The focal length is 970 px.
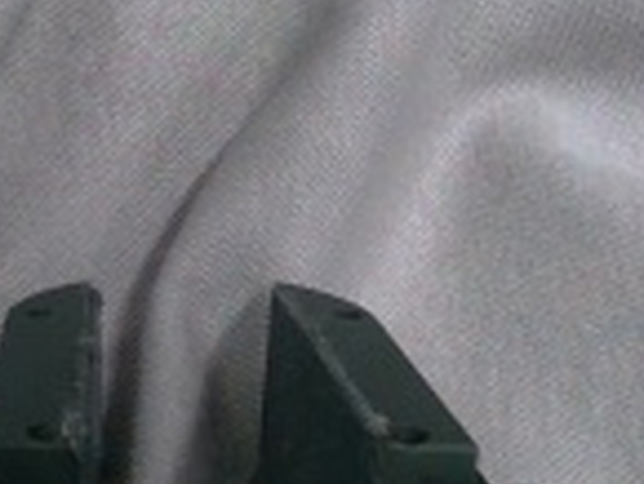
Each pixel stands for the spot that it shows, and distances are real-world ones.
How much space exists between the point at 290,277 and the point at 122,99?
0.03 m

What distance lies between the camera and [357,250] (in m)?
0.11

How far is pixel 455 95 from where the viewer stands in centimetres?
12.2

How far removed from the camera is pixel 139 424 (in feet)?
0.33

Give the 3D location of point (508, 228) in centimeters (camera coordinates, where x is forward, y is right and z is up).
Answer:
(11.5, 2.0, 0.1)

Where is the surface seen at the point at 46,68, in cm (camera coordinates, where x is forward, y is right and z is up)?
(11.4, -3.3, 2.1)

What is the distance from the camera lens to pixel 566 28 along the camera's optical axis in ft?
0.41

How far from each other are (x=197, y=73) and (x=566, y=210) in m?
0.04

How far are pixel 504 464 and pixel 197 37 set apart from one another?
2.30 inches

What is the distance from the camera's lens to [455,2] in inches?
4.96

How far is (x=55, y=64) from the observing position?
0.374 feet

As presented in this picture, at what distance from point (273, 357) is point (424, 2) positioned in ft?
0.17

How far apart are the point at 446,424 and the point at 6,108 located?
64 mm

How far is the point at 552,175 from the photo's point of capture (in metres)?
0.12

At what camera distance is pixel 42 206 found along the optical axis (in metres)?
0.11

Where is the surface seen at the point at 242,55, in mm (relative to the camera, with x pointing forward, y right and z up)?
(117, -10, 22)

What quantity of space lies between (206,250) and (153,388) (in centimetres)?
1.7

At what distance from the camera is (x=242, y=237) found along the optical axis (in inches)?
4.28
